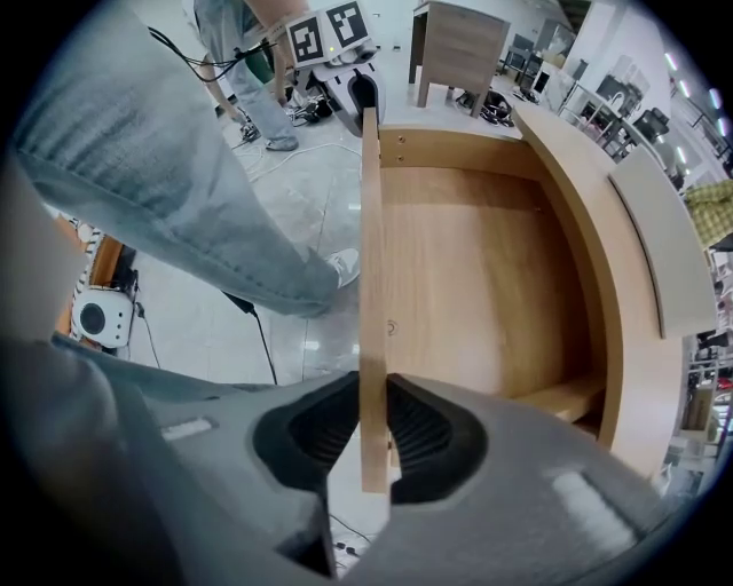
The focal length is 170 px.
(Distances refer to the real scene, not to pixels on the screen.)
(1) Point <316, 354> from point <442, 152>, distance? Round it.
Solution: Taking depth into account, point <316, 354> and point <442, 152> are 58 cm apart.
(2) Point <518, 389> and point <474, 147>: distance? Round it.
Solution: The distance from point <518, 389> to point <474, 147> is 30 cm.
(3) Which sits closer to the camera, point <518, 389> or point <442, 152>, in this frame?
Solution: The nearer to the camera, of point <518, 389> and point <442, 152>, is point <518, 389>.
(4) Find the distance between point <490, 299> and the camera. Round it.
Solution: From where the picture was taken, point <490, 299> is about 16 cm away.
(5) I need to know if point <296, 326> is closer than 100 cm to the camera. Reply YES or NO.
Solution: YES
(6) Work out whether point <316, 354> or point <474, 147> is the more distant one.
Solution: Of the two, point <316, 354> and point <474, 147>, the farther is point <316, 354>.
(7) Check whether the distance from the camera to point <487, 156> is below 9 cm. Reply YES or NO.
Solution: NO
